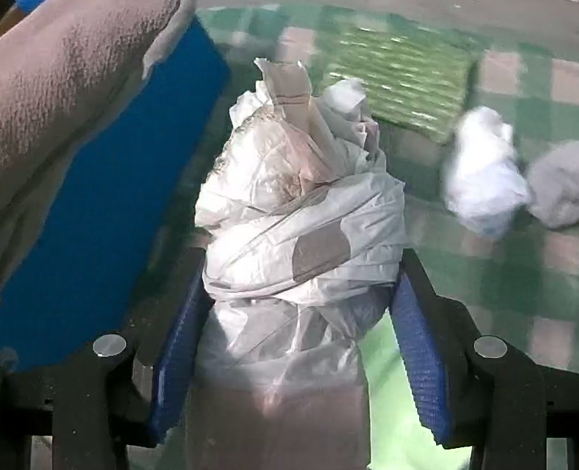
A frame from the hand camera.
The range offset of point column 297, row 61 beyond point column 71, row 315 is 3.6 in.
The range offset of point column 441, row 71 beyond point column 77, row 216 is 2.6 in.
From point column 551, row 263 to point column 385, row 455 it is 6.6 in.
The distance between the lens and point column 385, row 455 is 9.9 in.
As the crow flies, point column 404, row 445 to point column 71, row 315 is 8.5 in.
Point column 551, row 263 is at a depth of 10.9 in.
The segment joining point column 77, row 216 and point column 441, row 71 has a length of 10.7 in.
